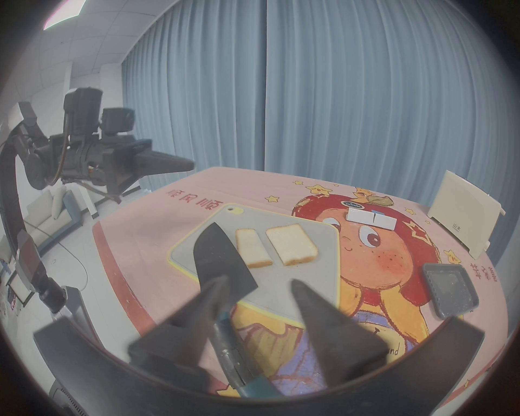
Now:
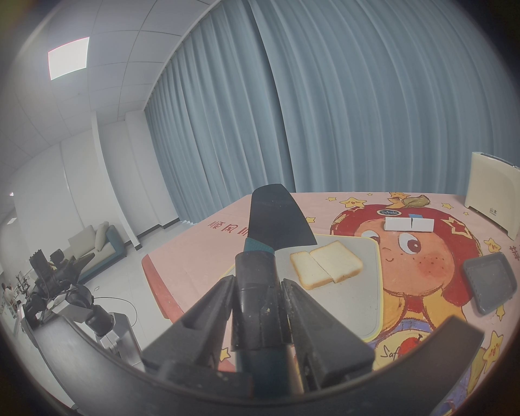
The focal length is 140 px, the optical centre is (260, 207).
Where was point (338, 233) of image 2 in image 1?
[300, 215]
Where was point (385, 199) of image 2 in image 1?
[350, 192]
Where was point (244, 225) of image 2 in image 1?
[204, 196]
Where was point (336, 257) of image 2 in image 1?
[294, 238]
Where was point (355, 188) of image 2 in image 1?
[322, 178]
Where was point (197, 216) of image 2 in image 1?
[159, 185]
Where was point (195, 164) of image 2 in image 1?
[164, 129]
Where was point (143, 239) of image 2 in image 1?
[100, 206]
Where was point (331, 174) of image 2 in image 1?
[302, 160]
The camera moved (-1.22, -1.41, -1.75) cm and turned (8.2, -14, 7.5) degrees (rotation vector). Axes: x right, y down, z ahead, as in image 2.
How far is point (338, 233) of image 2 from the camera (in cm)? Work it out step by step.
Match in image 1: (300, 215)
Lens distortion: too large to triangulate
Estimated depth ~ 28.5 cm
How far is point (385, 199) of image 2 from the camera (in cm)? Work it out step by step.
Match in image 1: (350, 192)
Lens distortion: too large to triangulate
Estimated depth ~ 35.5 cm
